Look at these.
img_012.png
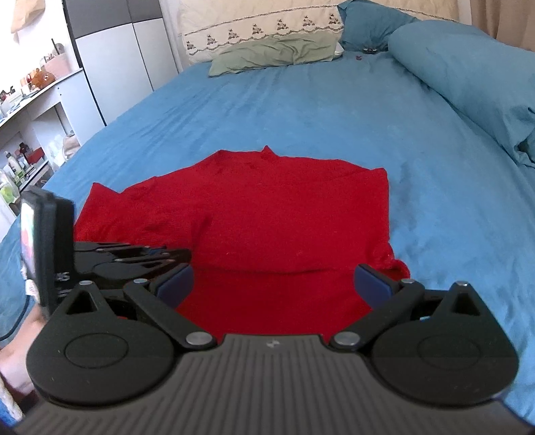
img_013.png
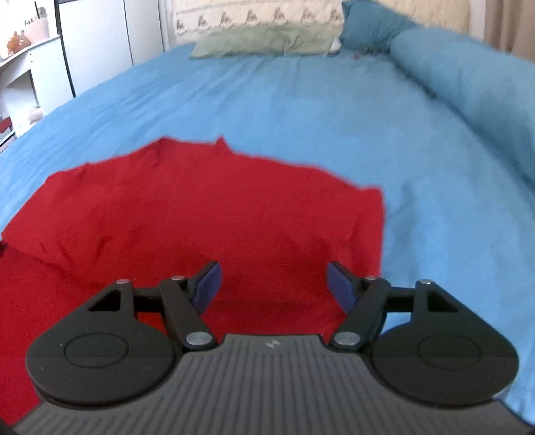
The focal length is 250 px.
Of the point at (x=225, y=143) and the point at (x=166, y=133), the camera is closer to the point at (x=225, y=143).
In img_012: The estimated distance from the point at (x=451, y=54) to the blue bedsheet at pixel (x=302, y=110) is 0.409 meters.
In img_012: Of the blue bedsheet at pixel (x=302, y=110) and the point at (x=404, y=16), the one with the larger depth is the point at (x=404, y=16).
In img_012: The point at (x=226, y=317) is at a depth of 0.201 meters.
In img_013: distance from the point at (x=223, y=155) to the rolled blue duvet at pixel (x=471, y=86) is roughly 0.464 meters
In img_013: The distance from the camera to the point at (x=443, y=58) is 0.390 meters.
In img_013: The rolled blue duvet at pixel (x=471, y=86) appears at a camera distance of 0.302 meters.
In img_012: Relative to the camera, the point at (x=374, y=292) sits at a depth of 0.105 meters.
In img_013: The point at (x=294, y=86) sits 0.463 meters from the camera.
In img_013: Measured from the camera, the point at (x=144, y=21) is 1.006 meters away.
